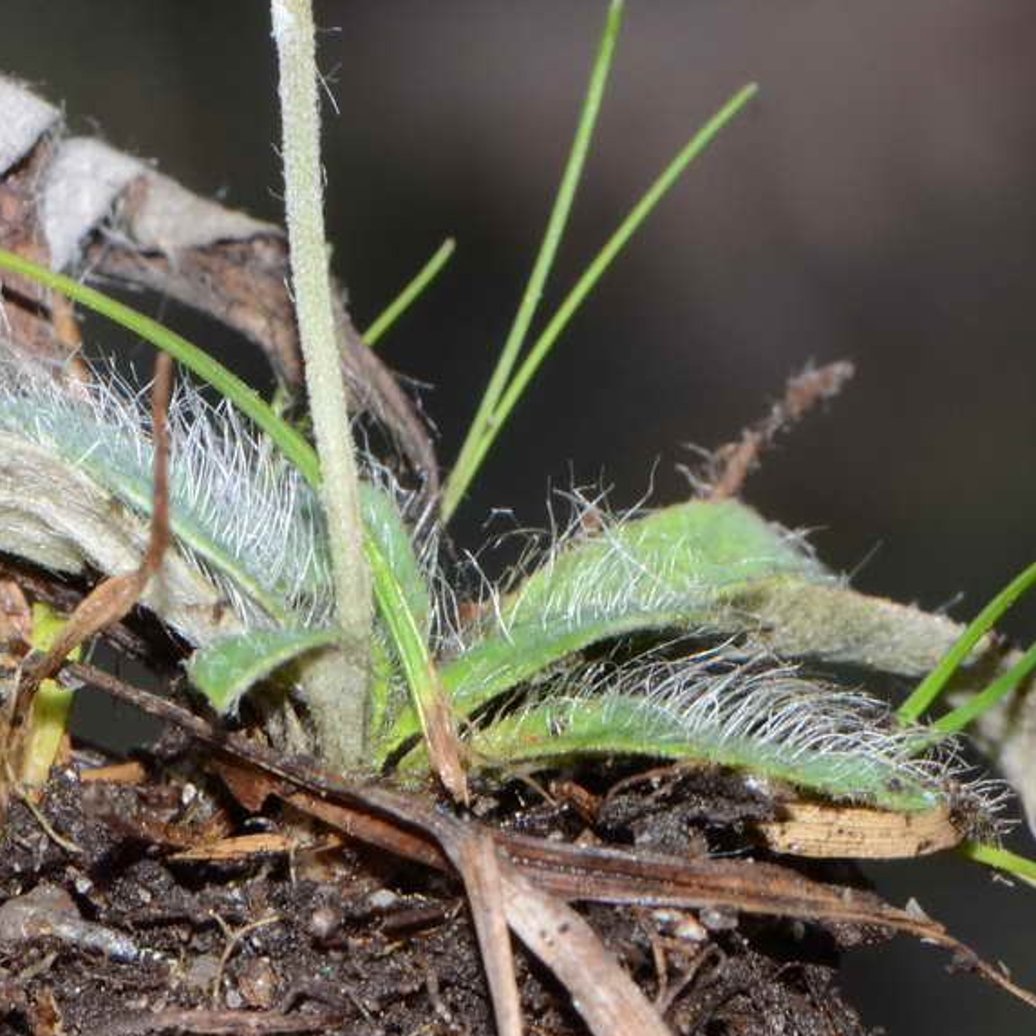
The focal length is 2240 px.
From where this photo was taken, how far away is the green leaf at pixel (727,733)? 4.2 inches
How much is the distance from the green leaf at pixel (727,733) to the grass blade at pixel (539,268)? 1.2 inches
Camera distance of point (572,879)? 4.2 inches
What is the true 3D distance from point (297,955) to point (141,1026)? 0.3 inches
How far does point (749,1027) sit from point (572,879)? 0.6 inches
